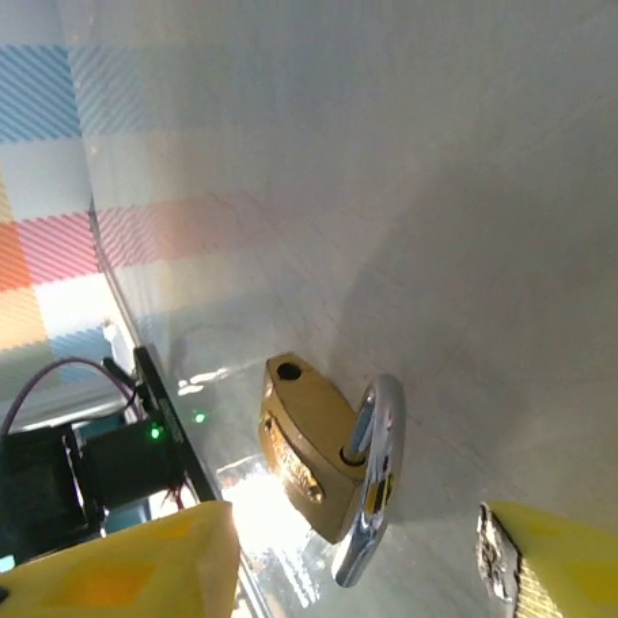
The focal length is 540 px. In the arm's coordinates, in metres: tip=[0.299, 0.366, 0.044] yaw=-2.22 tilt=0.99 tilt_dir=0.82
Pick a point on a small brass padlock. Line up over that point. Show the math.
Small brass padlock: at (334, 455)
Going straight down, the gripper lands at: (487, 466)
Error right in the image ~ -0.042 m
Error up in the image ~ -0.016 m (measured in the arm's xy plane; from this camera angle, the point appears above the landing spot)
Image right, in the arm's axes = (cos(yaw), sin(yaw)) = (cos(-2.22), sin(-2.22)) = (-0.605, -0.797)
Image up, in the arm's axes = (-sin(yaw), cos(yaw)) = (0.797, -0.605)
Move = error right * image right + error up * image up = -0.042 * (-0.605, -0.797) + (-0.016) * (0.797, -0.605) = (0.013, 0.043) m
Target = tip + move = (0.299, 0.366) + (0.013, 0.043) = (0.312, 0.409) m
Distance to move = sqrt(0.013**2 + 0.043**2) = 0.045 m
Lined up to begin with (within 0.02 m)? 0.045 >= 0.02, so no
